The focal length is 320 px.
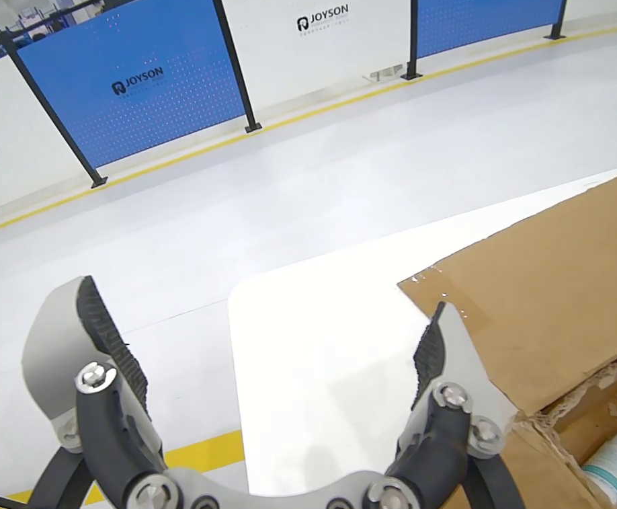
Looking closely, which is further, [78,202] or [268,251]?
[78,202]

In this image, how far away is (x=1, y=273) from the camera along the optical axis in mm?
1862

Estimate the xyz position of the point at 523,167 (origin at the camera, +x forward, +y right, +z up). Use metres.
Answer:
(1.836, 1.122, 0.455)

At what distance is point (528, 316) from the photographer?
0.227 meters

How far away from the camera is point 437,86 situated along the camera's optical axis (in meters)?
2.769

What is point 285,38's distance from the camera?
2.462 meters

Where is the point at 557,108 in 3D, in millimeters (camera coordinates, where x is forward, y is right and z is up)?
(2231, 1580, 926)

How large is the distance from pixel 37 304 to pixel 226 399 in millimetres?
1345

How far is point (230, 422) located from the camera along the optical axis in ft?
3.410

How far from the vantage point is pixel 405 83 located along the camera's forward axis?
2915mm

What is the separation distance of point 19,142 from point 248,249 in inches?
85.30

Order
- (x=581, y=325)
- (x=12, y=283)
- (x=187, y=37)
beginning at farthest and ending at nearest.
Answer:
(x=187, y=37), (x=12, y=283), (x=581, y=325)

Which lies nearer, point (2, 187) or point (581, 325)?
point (581, 325)

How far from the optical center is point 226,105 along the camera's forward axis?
258.6cm

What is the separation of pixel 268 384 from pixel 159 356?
3.574ft

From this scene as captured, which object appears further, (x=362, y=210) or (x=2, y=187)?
(x=2, y=187)

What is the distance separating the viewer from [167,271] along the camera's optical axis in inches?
64.32

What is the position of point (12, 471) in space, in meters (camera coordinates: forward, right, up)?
(0.947, -1.101, -0.802)

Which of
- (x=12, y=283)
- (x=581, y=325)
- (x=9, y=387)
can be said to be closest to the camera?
(x=581, y=325)

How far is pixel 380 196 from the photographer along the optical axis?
1.818 meters

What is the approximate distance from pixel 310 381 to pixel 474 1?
3421mm

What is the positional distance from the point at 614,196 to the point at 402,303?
0.763ft

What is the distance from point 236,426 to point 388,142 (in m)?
1.916
